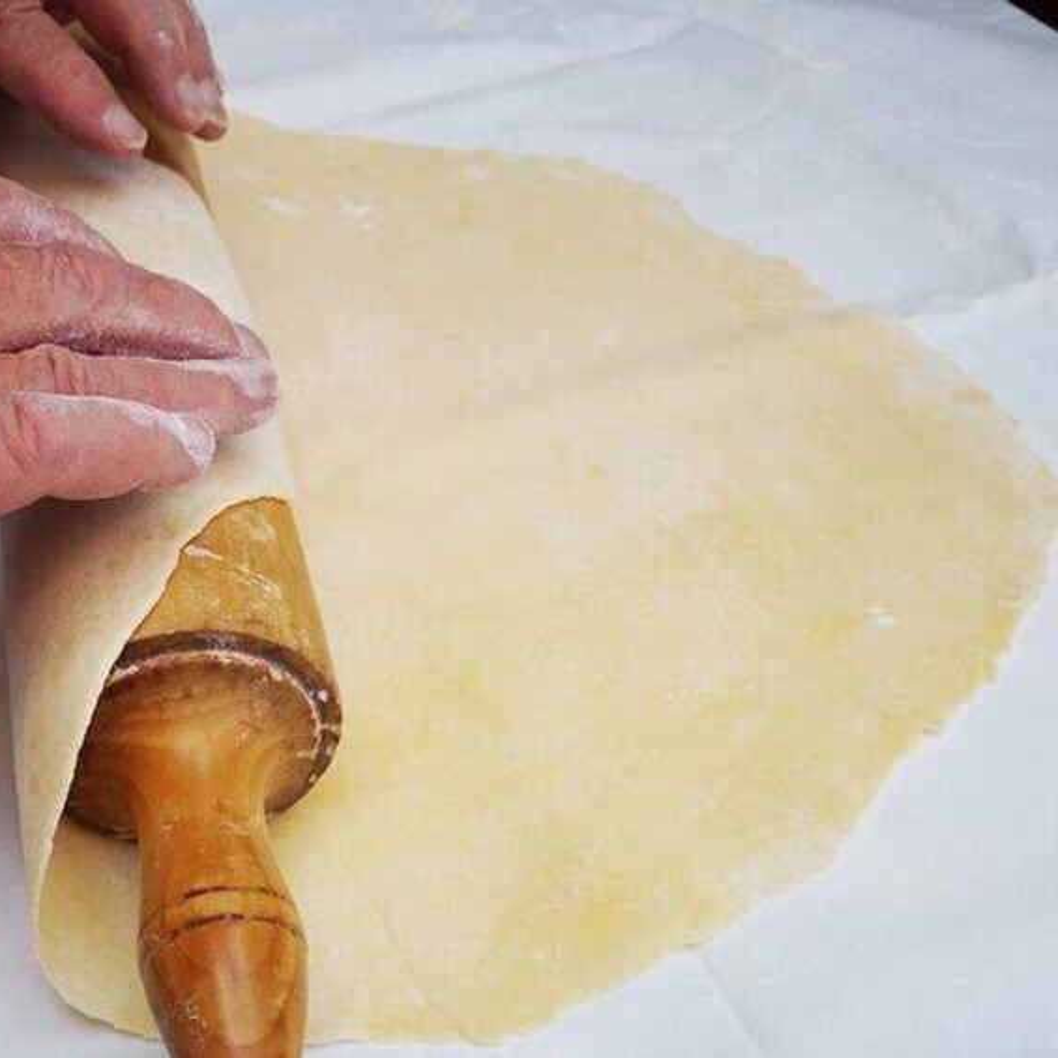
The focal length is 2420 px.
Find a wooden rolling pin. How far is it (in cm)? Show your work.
Position in the image: (216, 759)
Opposite edges: (103, 55), (223, 1051)
Size in the image = √((223 − 103)² + (1051 − 55)²) = 1003 px
Physical size ≈ 25.4 cm
Depth = focal length × physical size / size in the image = 2420 × 25.4 / 1003 = 61.3 cm
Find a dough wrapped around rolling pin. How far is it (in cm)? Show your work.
Position in the image: (102, 557)
Opposite edges: (79, 1006), (109, 167)
Size in the image = √((109 − 79)² + (1006 − 167)²) = 840 px
Physical size ≈ 22.2 cm
Depth = focal length × physical size / size in the image = 2420 × 22.2 / 840 = 64.0 cm
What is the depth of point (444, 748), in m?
0.67
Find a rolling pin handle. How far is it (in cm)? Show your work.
Position in the image: (221, 937)
Opposite edges: (197, 813), (244, 1057)
Size in the image = √((244 − 197)² + (1057 − 813)²) = 248 px
Physical size ≈ 5.8 cm
Depth = focal length × physical size / size in the image = 2420 × 5.8 / 248 = 56.6 cm
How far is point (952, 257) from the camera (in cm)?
83.5
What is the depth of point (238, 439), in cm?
66.8
